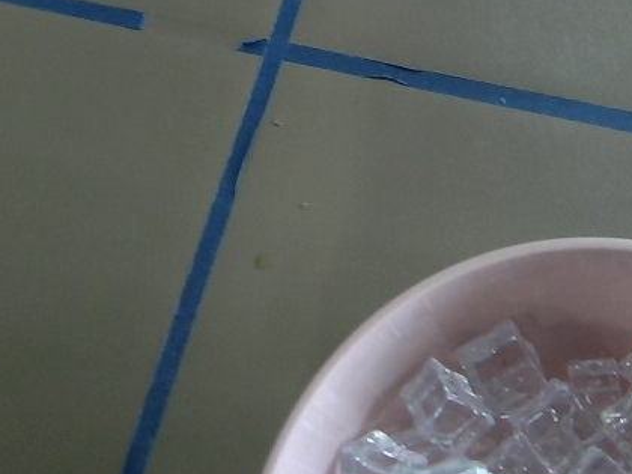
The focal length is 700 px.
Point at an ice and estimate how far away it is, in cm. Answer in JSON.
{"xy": [450, 414], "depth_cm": 25.1}
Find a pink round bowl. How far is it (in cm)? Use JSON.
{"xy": [584, 297], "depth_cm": 23.1}
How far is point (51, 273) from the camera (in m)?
0.321
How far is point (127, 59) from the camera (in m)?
0.350
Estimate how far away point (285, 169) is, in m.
0.324
